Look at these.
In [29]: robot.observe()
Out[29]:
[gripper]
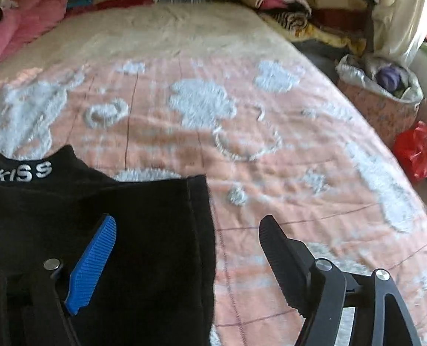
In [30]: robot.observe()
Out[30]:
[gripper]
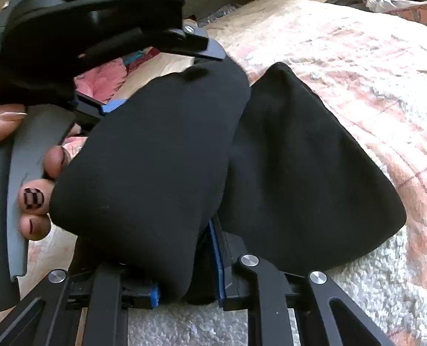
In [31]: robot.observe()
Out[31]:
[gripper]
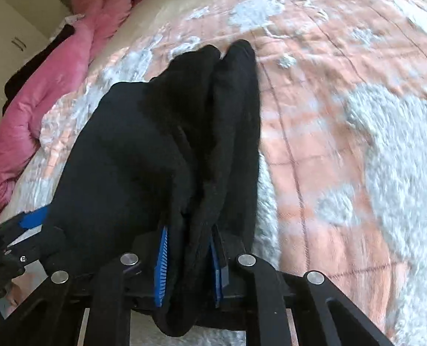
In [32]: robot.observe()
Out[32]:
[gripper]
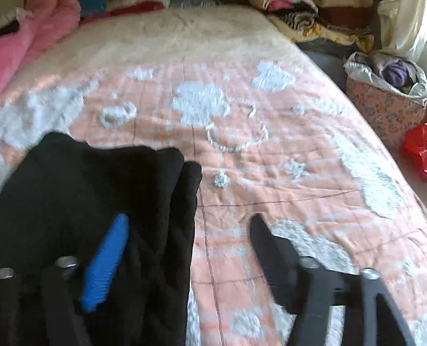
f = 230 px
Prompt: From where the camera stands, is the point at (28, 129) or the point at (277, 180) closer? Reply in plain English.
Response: The point at (277, 180) is nearer.

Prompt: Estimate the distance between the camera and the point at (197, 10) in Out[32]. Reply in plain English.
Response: I'd estimate 108.4 centimetres.

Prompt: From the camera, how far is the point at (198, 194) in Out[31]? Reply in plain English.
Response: Looks like 11.1 centimetres.

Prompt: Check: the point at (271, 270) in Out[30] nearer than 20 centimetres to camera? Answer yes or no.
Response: yes

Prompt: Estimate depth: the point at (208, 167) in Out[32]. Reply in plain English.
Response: It's 25.1 centimetres away.

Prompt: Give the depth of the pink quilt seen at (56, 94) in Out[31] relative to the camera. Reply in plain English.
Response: That's 59.0 centimetres.

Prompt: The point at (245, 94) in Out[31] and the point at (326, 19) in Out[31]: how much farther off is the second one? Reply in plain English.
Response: Estimated 3.7 centimetres.

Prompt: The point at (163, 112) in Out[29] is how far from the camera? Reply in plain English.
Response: It's 28.2 centimetres away.

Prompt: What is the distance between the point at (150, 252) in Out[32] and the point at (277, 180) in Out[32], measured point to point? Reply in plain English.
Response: Roughly 15.8 centimetres in a straight line.

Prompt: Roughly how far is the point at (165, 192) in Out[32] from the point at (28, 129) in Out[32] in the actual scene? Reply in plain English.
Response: Somewhere around 33.3 centimetres.

